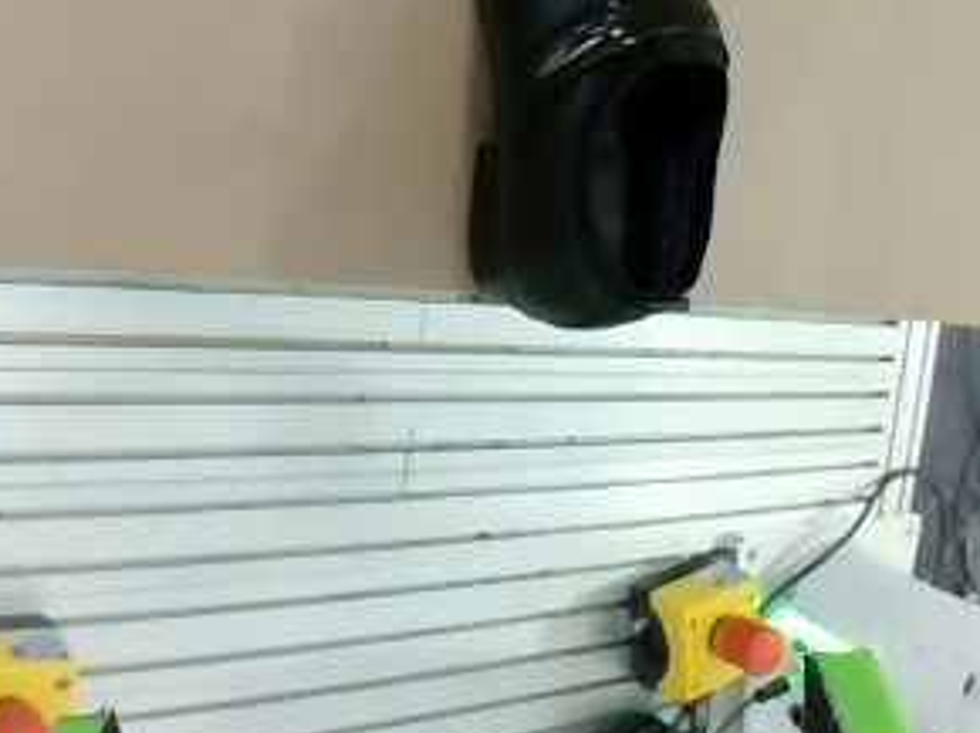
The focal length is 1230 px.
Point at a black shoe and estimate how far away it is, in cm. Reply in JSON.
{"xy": [599, 25], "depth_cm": 48.0}
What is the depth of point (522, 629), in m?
0.805
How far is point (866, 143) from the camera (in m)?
0.701
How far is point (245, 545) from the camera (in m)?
0.675
